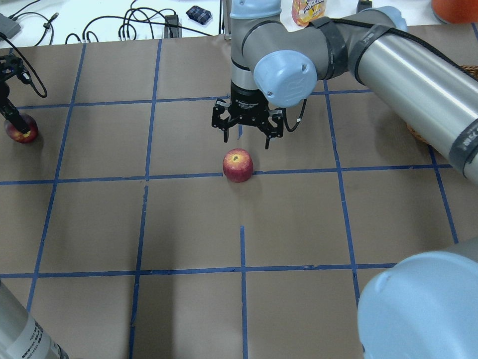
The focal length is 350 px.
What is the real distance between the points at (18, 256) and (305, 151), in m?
0.748
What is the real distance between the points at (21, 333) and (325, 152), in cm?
73.5
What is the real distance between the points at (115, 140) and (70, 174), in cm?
14.4
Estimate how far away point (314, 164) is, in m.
0.885
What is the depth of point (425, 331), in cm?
19.7
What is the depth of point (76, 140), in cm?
95.0
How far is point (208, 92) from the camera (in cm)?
99.3
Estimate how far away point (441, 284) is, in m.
0.207
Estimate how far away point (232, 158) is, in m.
0.832
